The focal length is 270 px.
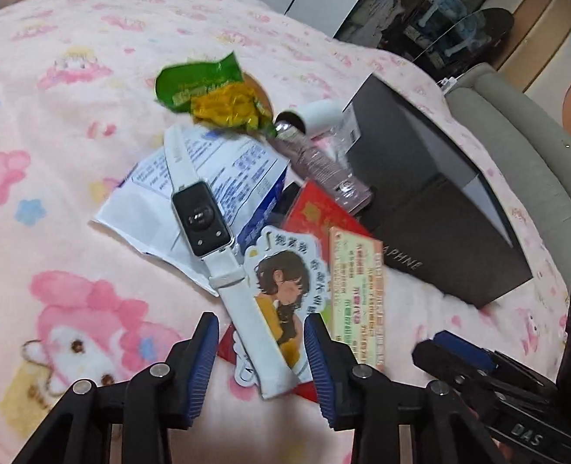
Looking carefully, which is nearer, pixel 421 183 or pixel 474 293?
pixel 421 183

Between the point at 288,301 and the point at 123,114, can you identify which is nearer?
the point at 288,301

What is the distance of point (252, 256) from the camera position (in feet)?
0.504

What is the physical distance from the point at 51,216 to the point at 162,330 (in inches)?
3.63

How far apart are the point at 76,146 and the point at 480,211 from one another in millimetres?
330

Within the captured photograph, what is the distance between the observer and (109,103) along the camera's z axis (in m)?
0.176

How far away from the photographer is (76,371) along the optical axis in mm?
78

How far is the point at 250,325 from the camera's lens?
0.132 meters

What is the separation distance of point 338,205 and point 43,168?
0.213 m

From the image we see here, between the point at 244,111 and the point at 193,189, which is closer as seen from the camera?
the point at 193,189

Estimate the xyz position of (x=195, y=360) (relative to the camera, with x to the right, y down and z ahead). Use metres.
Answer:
(-0.029, 0.042, 0.077)

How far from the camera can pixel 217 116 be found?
0.208 m

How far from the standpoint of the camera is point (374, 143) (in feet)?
0.843

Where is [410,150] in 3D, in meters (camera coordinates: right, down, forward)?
(0.108, -0.071, 0.206)

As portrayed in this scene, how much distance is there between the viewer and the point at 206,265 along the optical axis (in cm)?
13.8

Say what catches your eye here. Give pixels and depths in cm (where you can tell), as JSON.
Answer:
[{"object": "cartoon card", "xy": [283, 290], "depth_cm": 15.1}, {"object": "green wrapper", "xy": [200, 83], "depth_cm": 22.6}, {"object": "tube", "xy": [322, 164], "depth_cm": 23.9}, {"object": "pink blanket", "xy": [22, 186]}, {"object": "red envelope", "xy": [322, 212], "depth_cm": 18.8}, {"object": "white watch", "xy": [203, 216], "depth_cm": 14.4}]

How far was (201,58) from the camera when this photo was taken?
0.301m

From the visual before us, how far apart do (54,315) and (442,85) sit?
1.585 metres
